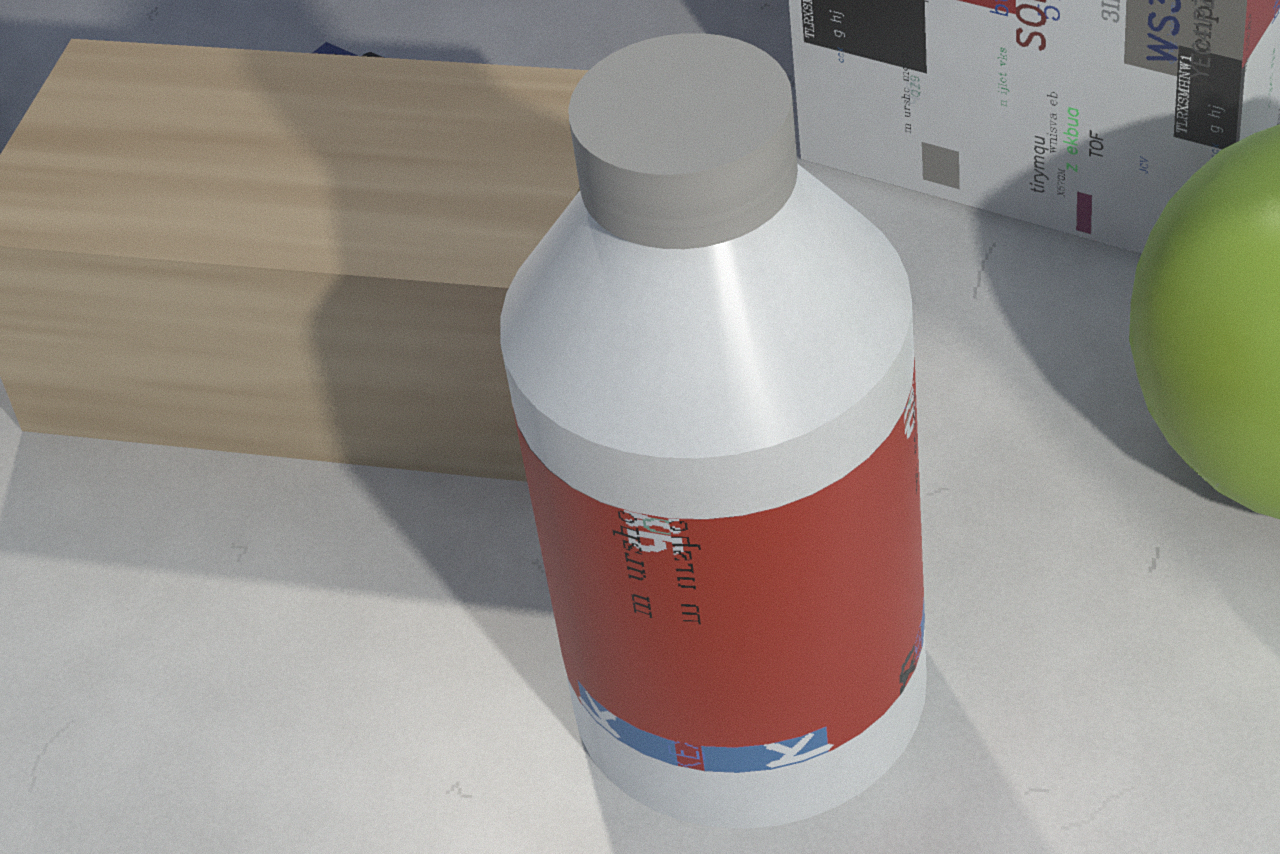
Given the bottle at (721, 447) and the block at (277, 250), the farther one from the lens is the block.
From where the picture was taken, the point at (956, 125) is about 19 in away.
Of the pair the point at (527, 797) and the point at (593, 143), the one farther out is the point at (527, 797).
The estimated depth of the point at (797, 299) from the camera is 14 in.
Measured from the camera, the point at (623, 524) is 14 in away.
